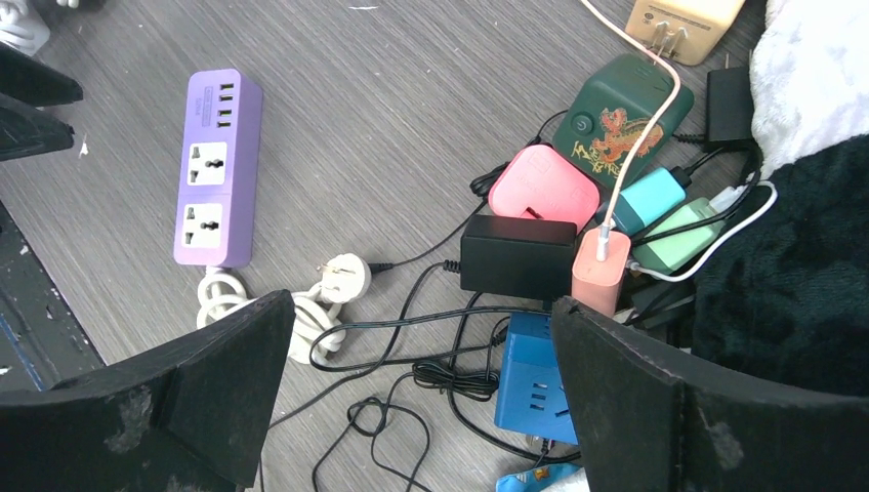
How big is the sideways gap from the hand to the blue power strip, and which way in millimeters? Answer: right: 62
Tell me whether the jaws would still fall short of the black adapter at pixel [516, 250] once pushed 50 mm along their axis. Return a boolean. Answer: true
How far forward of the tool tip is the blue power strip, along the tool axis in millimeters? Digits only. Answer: 9
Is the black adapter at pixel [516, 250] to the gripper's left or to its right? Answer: right
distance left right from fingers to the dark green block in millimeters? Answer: right: 112
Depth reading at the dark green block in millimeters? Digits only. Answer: 247
